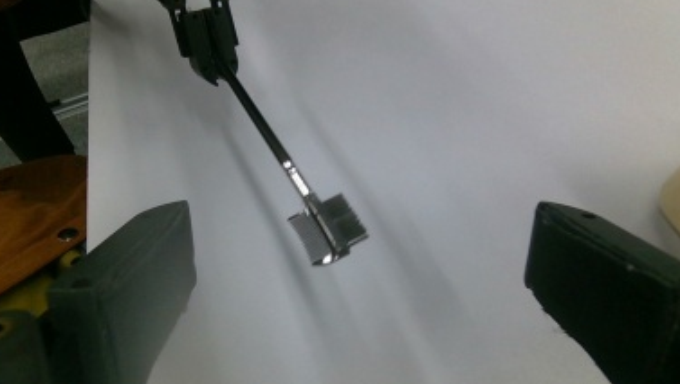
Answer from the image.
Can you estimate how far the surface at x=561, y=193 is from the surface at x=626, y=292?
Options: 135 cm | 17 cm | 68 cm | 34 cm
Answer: 17 cm
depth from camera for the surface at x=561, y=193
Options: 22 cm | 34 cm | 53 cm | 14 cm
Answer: 22 cm
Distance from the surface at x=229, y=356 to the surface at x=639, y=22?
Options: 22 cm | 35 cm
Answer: 35 cm
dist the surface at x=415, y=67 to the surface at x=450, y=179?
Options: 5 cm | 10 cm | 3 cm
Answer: 10 cm
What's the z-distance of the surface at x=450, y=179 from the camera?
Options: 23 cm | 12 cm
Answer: 23 cm
